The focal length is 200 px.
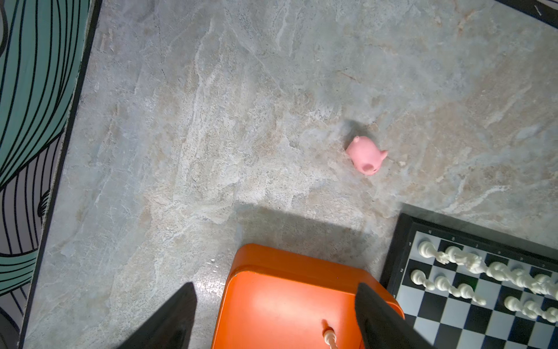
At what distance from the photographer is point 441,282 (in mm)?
235

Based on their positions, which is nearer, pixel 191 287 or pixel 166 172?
pixel 191 287

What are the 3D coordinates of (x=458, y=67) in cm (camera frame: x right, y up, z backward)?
(22.8, 13.1, -24.5)

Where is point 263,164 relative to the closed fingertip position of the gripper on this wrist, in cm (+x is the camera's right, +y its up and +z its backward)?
(-1.3, 6.8, -14.5)

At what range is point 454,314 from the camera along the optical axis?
0.807 feet

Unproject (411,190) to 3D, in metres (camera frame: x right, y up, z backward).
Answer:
(0.174, -0.013, -0.251)

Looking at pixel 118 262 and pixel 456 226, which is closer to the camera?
pixel 118 262

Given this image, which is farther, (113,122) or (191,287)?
(113,122)

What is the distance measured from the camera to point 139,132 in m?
0.230

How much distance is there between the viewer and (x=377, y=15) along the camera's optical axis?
23.6 centimetres

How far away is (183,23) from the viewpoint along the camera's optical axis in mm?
225

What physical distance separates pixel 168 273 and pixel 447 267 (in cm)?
34.3

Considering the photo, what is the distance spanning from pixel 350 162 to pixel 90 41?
32.7cm

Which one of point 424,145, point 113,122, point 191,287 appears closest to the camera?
point 191,287

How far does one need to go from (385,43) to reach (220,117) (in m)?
0.216

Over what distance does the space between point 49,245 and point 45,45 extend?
217 millimetres

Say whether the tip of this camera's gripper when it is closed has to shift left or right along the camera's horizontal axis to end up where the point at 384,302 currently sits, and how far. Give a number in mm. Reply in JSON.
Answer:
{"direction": "right", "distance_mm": 45}

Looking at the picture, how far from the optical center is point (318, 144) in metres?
0.241

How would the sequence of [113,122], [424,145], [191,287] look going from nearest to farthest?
[191,287]
[113,122]
[424,145]

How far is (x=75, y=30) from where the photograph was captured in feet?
0.824

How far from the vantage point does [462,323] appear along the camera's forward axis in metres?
0.247

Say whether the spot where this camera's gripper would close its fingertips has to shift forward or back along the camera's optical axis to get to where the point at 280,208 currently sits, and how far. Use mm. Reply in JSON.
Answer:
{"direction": "forward", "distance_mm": 150}

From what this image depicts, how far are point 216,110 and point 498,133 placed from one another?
35.8 centimetres

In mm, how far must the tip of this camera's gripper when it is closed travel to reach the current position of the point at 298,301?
182

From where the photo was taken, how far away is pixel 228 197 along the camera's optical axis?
0.240 m

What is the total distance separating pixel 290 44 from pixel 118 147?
0.231 m

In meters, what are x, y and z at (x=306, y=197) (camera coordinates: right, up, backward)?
(0.039, -0.021, -0.245)
